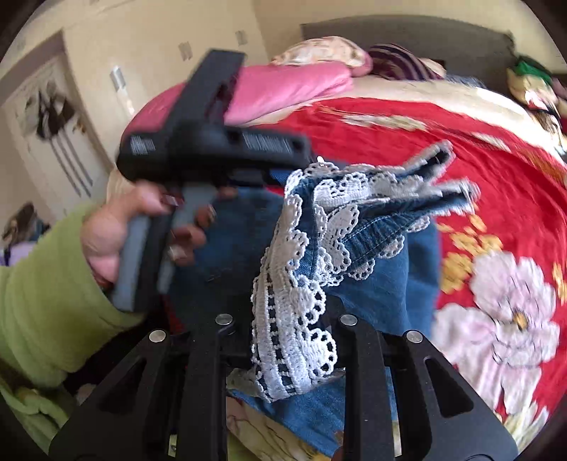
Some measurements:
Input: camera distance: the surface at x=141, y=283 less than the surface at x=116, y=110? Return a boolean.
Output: True
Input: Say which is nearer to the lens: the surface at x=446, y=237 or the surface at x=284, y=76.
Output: That would be the surface at x=446, y=237.
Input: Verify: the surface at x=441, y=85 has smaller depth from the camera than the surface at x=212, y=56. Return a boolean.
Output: False
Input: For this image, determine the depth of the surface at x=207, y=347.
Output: Close to 6.2cm.
